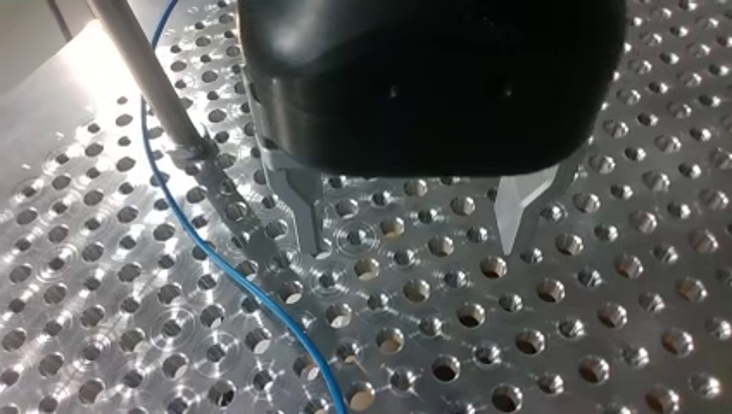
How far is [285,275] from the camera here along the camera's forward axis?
0.633 feet

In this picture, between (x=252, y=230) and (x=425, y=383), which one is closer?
(x=425, y=383)

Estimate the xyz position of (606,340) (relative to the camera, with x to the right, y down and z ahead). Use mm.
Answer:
(75, 37, 168)

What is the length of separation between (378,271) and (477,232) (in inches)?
1.56

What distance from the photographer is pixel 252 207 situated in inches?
8.31

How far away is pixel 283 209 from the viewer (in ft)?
0.68

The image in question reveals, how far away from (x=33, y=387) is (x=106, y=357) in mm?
26

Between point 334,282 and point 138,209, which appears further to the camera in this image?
point 138,209

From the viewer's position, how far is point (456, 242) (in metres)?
0.19

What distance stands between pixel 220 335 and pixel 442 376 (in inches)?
3.06

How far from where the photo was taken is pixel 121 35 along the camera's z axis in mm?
179

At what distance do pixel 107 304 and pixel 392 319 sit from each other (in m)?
0.11

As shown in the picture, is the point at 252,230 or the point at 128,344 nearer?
the point at 128,344

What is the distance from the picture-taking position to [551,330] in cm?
17.1

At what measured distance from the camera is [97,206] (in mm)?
220

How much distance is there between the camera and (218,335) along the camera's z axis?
0.18 meters

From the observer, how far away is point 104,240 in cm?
21.0

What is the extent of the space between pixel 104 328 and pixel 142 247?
0.03m

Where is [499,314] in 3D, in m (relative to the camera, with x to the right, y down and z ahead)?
(0.043, 0.031, 0.176)

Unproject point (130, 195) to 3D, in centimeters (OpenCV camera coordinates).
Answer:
(-10.2, -1.2, 22.1)

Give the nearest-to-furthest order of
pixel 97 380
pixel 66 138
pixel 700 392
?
pixel 700 392, pixel 97 380, pixel 66 138

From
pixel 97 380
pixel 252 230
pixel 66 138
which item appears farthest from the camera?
pixel 66 138

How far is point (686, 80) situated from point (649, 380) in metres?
0.14
